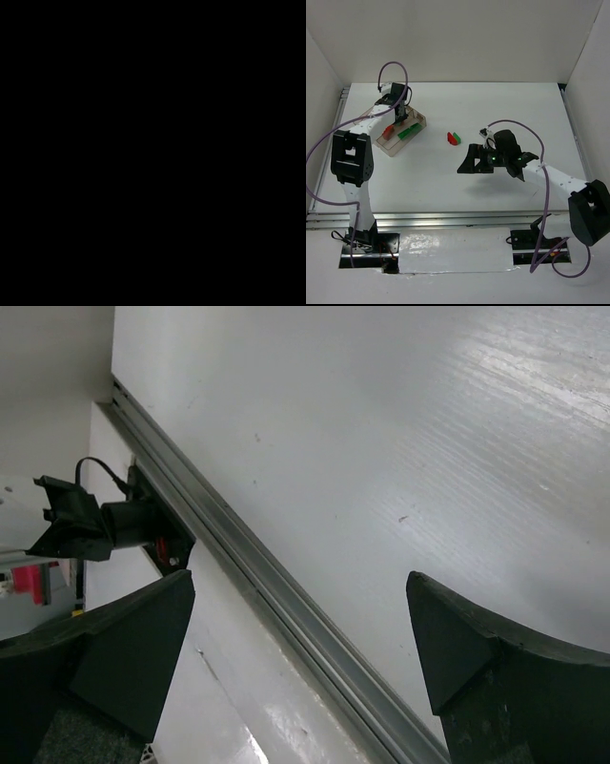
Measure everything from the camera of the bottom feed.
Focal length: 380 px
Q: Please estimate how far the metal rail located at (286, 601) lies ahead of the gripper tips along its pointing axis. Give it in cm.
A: 9.6 cm
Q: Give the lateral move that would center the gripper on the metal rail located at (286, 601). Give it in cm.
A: Left: 2.0 cm
